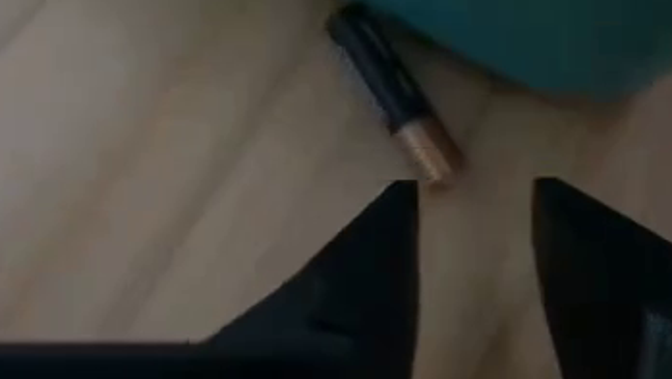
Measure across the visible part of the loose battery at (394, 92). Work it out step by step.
Physical size ≈ 4.3 cm
Edge pixels: (340, 7), (449, 179)
Size in the image = √((449 - 340)² + (179 - 7)²) = 204 px
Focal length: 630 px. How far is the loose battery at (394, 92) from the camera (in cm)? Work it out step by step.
Distance from the camera = focal length · physical size / size in the image = 630 · 4.3 / 204 = 13.3 cm
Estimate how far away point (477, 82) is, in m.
0.139
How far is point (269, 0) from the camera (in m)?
0.142
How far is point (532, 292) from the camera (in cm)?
12.3
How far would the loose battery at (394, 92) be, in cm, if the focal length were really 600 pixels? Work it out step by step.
Distance from the camera = focal length · physical size / size in the image = 600 · 4.3 / 204 = 12.6 cm
